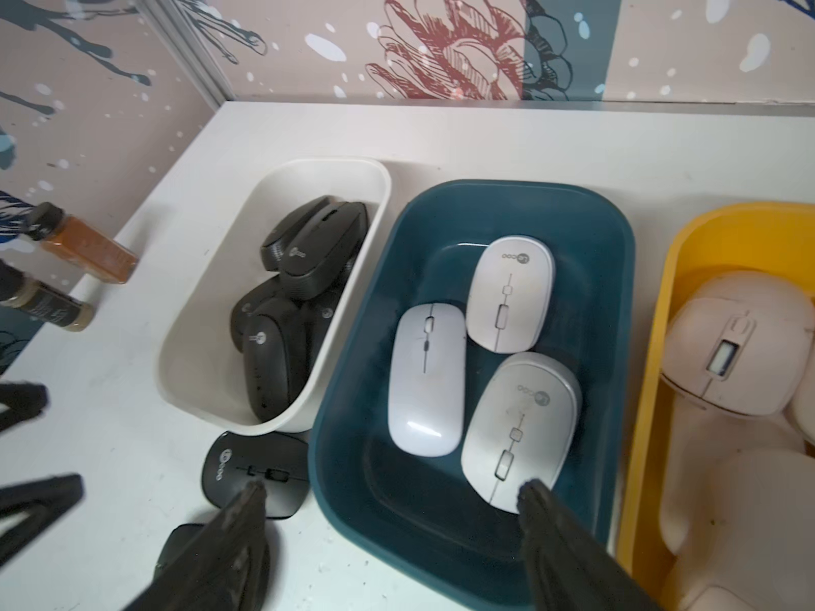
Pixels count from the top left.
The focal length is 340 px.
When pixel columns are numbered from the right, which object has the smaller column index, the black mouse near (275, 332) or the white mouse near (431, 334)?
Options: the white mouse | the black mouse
the white mouse
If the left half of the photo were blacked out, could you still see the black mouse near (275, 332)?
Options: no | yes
no
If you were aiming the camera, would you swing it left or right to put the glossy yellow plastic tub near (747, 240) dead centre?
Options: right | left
right
